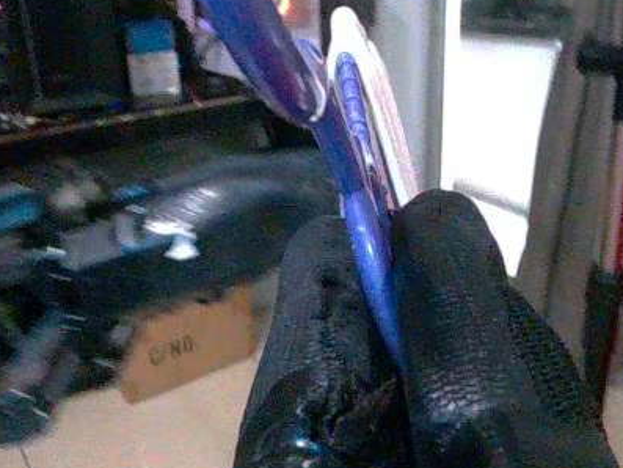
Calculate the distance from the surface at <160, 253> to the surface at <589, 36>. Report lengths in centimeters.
I get 121.8 centimeters.
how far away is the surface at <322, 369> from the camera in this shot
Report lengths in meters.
It's roughly 0.065 meters from the lens.
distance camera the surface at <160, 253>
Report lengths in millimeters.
I'd say 165 millimeters.
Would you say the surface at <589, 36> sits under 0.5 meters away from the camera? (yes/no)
No
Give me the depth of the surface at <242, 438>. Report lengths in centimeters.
That's 6.6 centimeters.
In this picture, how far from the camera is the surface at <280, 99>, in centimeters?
About 6.0 centimeters.
